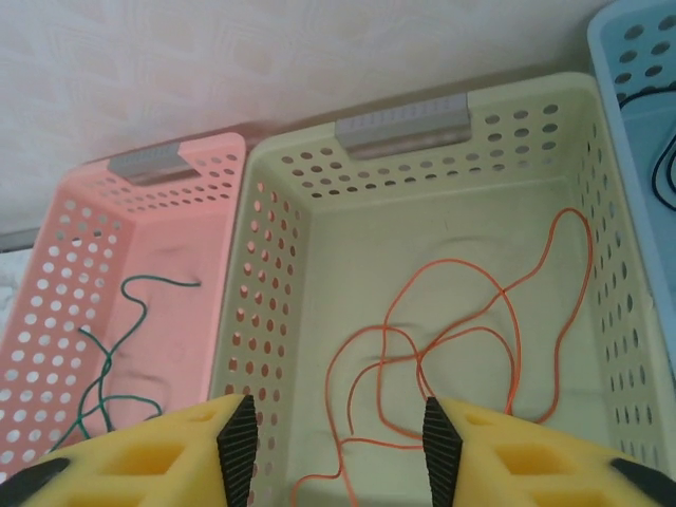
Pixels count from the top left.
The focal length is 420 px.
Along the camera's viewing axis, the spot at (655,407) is 154 millimeters out.
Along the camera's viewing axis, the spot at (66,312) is 363 millimeters out.
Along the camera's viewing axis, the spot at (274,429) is 271 millimeters out.
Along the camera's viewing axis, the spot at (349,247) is 317 millimeters out.
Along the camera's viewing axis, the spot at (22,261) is 500 millimeters out.
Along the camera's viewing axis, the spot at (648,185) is 248 millimeters out.
